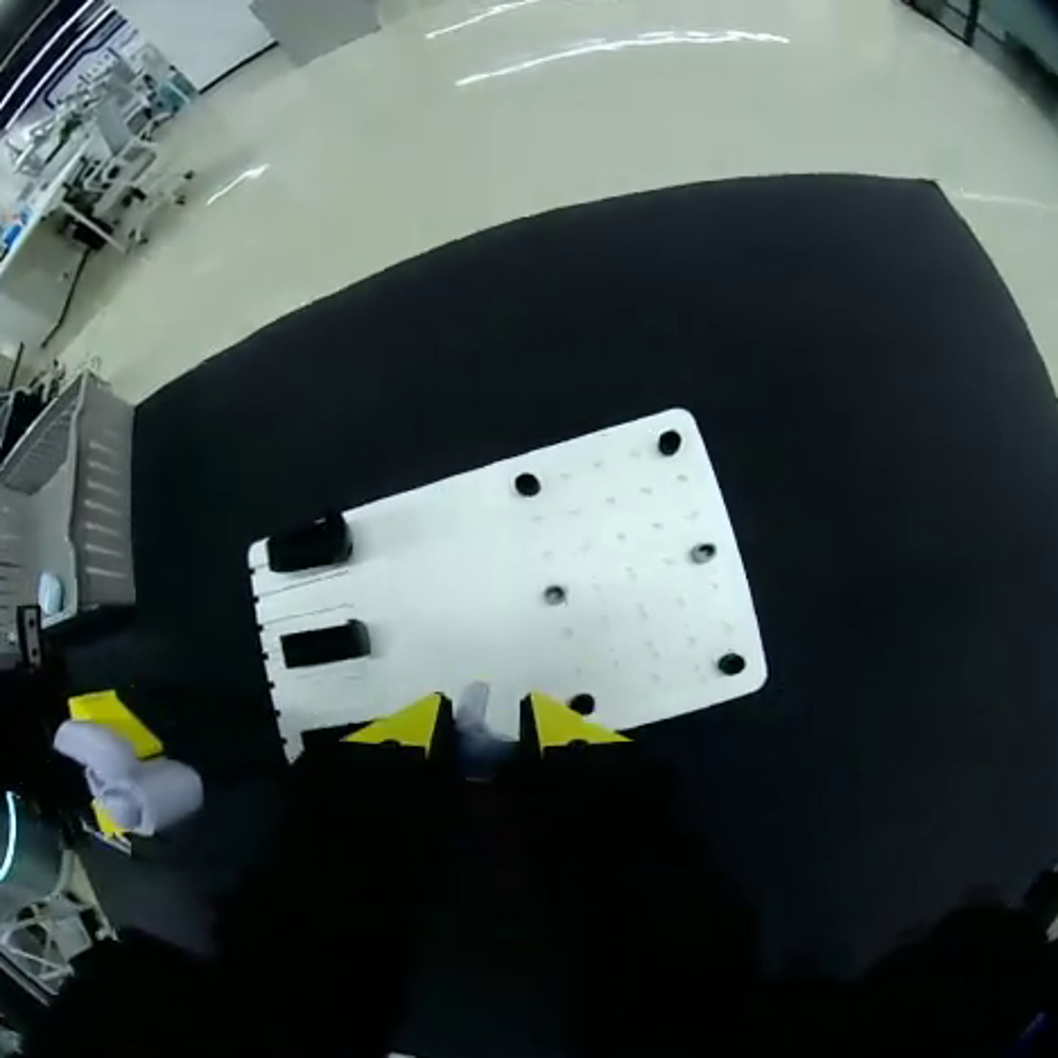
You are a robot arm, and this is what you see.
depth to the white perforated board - 9.7 inches
